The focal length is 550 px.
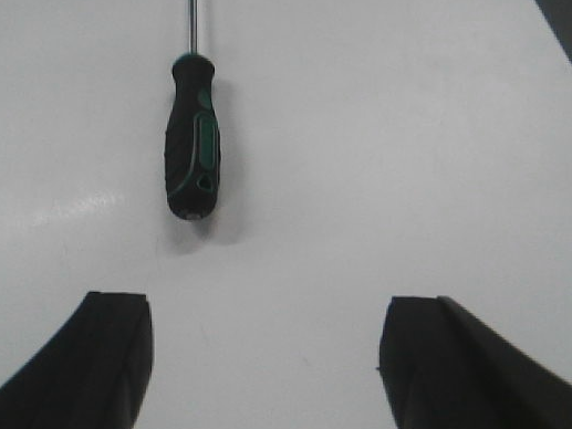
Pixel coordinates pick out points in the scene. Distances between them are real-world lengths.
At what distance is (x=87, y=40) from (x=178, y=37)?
6.6 cm

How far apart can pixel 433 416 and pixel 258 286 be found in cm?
19.8

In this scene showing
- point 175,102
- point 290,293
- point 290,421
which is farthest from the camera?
point 175,102

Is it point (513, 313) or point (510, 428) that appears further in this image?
point (513, 313)

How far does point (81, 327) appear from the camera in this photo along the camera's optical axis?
0.098 meters

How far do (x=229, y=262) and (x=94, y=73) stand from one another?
170 millimetres

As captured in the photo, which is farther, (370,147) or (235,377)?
(370,147)

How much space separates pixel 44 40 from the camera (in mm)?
379

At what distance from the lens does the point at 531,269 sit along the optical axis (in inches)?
10.34

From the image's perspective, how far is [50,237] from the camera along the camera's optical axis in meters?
0.310

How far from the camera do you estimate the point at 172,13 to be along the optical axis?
37.1cm

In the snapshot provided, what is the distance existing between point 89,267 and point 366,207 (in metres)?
0.153

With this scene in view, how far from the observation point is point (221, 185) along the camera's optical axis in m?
0.307

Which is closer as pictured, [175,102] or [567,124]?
[567,124]

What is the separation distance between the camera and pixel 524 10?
0.328 m

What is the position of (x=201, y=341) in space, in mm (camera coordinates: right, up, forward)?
(-41, -62, 272)

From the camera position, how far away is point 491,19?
0.329m

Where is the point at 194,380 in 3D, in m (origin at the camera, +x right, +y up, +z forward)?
(-0.044, -0.079, 0.265)

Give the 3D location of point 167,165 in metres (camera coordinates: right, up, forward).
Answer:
(-0.067, 0.028, 0.309)

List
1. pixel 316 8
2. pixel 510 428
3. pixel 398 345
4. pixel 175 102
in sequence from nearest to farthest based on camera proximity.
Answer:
pixel 510 428 < pixel 398 345 < pixel 175 102 < pixel 316 8

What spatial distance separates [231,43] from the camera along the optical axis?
35.2cm

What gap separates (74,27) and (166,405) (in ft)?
0.879

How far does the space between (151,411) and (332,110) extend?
18.7cm
